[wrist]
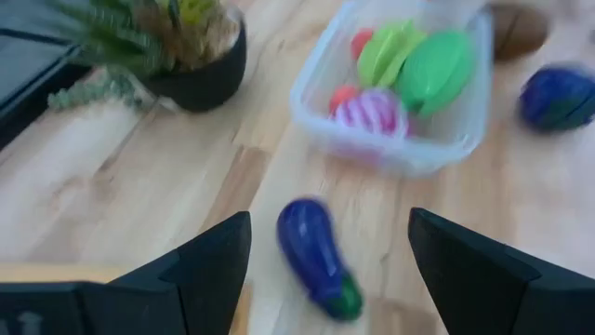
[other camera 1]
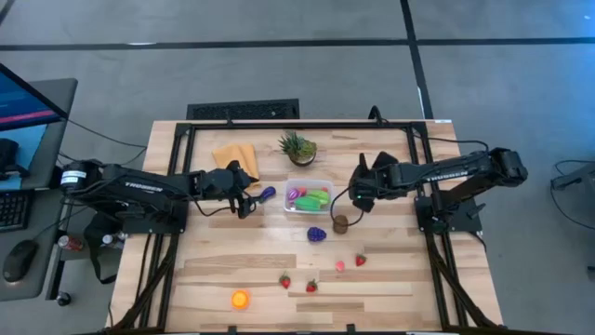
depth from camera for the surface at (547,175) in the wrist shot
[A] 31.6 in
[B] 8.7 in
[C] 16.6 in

[B]

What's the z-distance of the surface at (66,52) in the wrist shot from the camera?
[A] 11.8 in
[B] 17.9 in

[A]

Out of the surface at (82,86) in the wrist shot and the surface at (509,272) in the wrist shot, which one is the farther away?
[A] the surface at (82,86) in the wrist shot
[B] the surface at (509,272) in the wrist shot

[A]

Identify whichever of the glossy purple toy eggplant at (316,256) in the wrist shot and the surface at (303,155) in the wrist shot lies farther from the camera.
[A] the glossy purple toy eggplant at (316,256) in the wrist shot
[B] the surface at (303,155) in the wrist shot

[B]

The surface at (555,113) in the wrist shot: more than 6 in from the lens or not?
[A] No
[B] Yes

[B]

